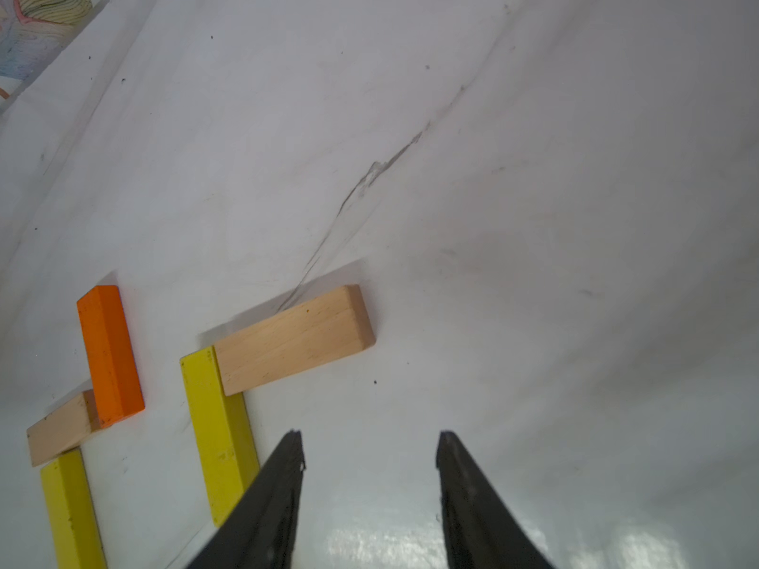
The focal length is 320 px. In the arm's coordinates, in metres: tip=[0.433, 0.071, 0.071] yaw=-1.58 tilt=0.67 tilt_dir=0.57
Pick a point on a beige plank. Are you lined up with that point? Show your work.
Beige plank: pixel (293, 339)
Going straight down, the gripper lands at: (414, 404)
Gap right in the image ≈ -0.056 m
Gap up in the image ≈ 0.025 m
Image right, in the arm's axes = (cos(yaw), sin(yaw)) = (cos(-1.58), sin(-1.58)) = (-0.009, -1.000)
Image up, in the arm's axes = (-sin(yaw), cos(yaw)) = (1.000, -0.009)
Move = gap right · image right + gap up · image up = -0.056 · (-0.009, -1.000) + 0.025 · (1.000, -0.009) = (0.026, 0.056) m
Target = tip + move = (0.433, 0.071) + (0.026, 0.056) = (0.459, 0.127) m
Length of the move = √(0.026² + 0.056²) = 0.062 m
Lined up (within 0.02 m)? 0.062 ≥ 0.02, so no
